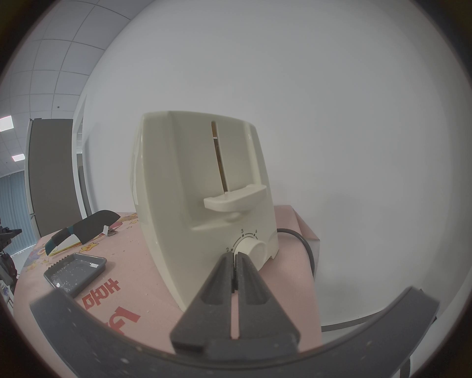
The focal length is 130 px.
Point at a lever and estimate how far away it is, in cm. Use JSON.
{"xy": [236, 197], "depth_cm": 8.0}
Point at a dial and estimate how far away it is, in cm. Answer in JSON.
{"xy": [249, 246], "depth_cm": 9.3}
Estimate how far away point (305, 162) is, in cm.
28.9
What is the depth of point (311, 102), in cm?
25.2
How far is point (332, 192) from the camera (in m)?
0.277
